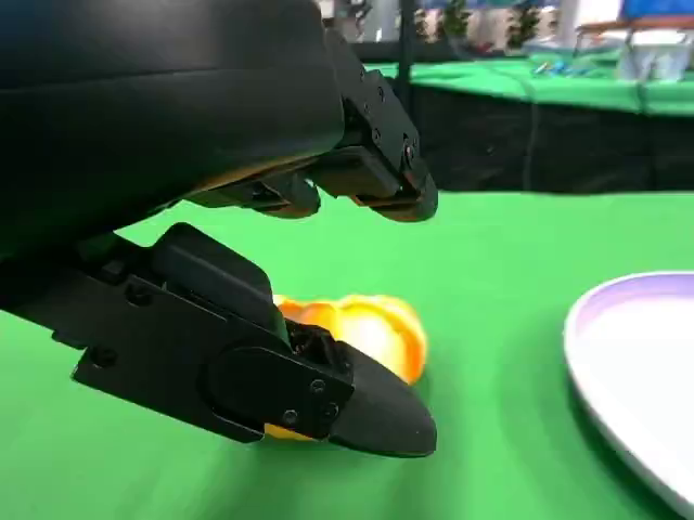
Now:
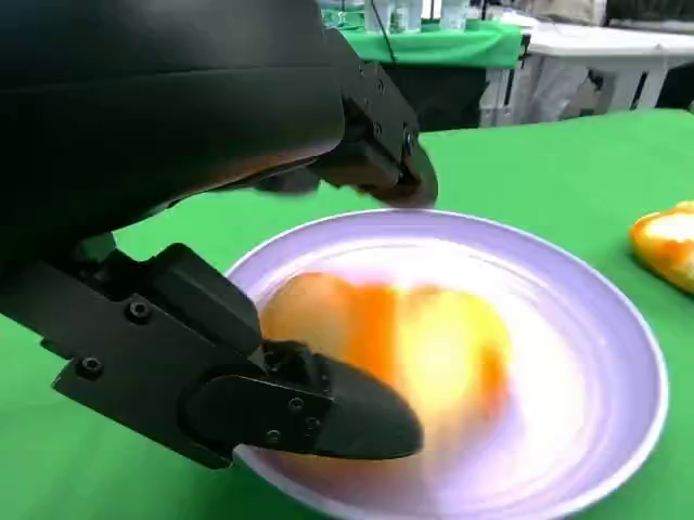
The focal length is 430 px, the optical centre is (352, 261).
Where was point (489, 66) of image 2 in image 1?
out of view
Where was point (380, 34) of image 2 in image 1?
[633, 82]
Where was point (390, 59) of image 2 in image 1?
[639, 108]
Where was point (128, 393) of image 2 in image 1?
on the gripper
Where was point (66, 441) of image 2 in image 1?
[447, 427]
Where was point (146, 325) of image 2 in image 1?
on the gripper
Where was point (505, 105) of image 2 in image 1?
out of view
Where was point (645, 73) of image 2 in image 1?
out of view
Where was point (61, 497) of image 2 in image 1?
[463, 474]
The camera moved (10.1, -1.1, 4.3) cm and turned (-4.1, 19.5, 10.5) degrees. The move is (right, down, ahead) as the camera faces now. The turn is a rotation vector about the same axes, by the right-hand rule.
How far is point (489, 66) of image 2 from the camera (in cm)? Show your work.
Match in image 1: out of view, so can't triangulate
Depth ≈ 81.2 cm
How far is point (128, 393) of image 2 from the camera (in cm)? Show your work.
Match in image 1: it moves with the camera, so can't triangulate
Depth ≈ 7.9 cm
